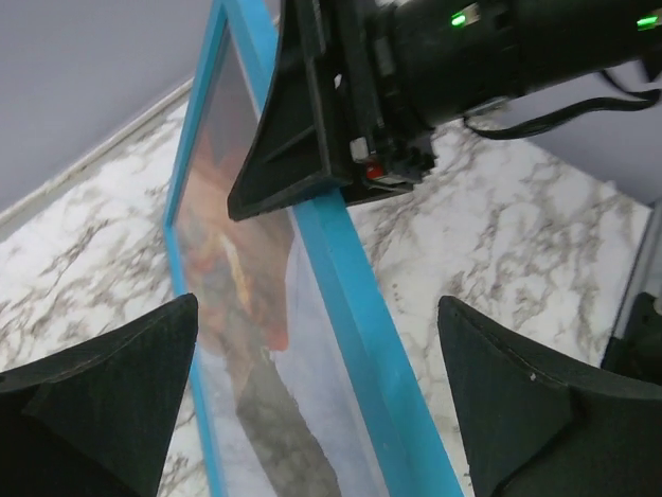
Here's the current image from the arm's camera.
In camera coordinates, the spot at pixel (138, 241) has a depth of 53.6 cm.
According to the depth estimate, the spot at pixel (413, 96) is 18.0 cm from the camera.
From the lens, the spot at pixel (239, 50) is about 25.2 cm away.
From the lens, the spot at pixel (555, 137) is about 69.0 cm away.
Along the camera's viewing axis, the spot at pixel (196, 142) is 38.6 cm out.
